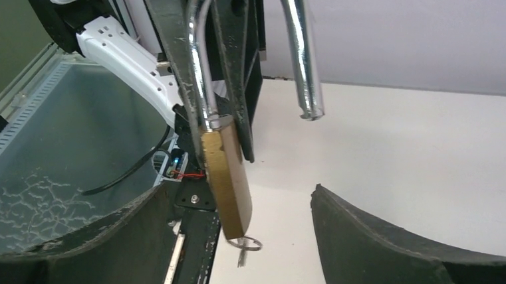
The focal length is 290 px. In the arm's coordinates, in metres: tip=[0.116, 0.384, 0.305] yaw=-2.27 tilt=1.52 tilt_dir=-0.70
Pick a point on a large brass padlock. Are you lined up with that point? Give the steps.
Large brass padlock: pixel (227, 180)
Spot straight below the gripper: (240, 191)
Gap right in the picture ~ -0.004 m
Gap up in the picture ~ -0.008 m (measured in the arm's xy plane; from this camera angle, the point appears above the landing spot)
Picture right, in the arm's axes = (cos(yaw), sin(yaw)) = (cos(-2.27), sin(-2.27)) = (-0.644, -0.765)
Picture up, in the arm's axes = (-sin(yaw), cos(yaw)) = (0.765, -0.644)
Move = gap right * picture right + gap up * picture up = -0.004 * (-0.644, -0.765) + (-0.008) * (0.765, -0.644) = (-0.004, 0.008) m
New position = tip + move = (0.116, 0.384) + (-0.004, 0.008) = (0.112, 0.392) m
Length of the move = sqrt((-0.004)**2 + 0.008**2) = 0.009 m
Lined up (within 0.02 m)? 0.009 < 0.02, so yes
